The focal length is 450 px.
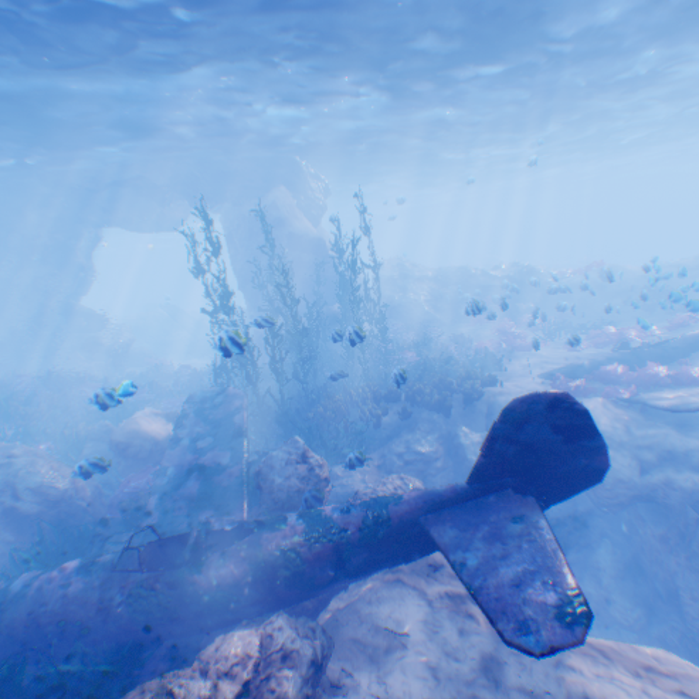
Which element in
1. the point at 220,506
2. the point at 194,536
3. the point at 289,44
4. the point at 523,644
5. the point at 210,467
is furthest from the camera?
the point at 289,44

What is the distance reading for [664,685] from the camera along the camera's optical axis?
5.08 meters

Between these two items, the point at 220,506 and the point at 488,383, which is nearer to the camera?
the point at 220,506

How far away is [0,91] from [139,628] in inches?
676

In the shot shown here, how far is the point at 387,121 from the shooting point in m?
23.7

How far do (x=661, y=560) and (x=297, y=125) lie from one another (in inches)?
887

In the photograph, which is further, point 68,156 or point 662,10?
point 68,156

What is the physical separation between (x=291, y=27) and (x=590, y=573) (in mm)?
18564

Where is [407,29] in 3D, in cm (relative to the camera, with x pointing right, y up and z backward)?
(185, 1023, -1403)

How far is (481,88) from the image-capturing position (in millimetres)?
20449

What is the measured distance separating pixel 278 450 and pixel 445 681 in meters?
4.81

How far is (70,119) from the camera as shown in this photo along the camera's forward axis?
58.8 ft

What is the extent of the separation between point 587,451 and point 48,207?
102ft

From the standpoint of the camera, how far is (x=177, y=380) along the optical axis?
24691mm

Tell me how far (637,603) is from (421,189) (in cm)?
4702

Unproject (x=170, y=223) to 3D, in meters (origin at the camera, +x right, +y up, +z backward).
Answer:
(-12.60, 8.96, -31.62)

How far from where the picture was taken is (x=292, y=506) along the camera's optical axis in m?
8.66

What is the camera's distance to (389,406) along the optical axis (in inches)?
620

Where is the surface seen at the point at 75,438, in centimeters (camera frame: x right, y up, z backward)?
(-1012, -327, -1693)

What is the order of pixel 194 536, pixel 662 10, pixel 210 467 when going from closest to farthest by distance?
pixel 194 536, pixel 210 467, pixel 662 10

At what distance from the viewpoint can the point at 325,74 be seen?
16.7 metres

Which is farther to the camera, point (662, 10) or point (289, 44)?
point (662, 10)

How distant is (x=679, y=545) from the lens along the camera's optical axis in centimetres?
1177
